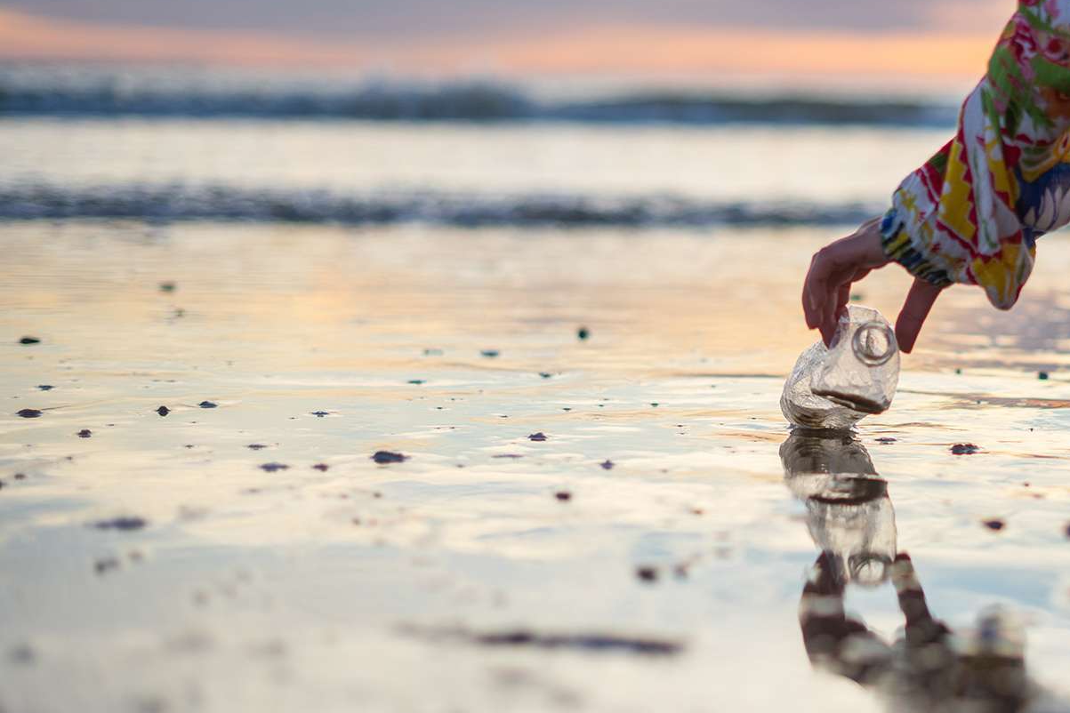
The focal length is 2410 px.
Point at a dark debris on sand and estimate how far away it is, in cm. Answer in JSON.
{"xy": [545, 641], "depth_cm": 133.1}
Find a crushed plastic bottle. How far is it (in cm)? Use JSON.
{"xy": [843, 374], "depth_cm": 204.4}
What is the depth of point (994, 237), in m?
1.72
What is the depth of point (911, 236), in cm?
173.4
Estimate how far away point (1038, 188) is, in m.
1.72
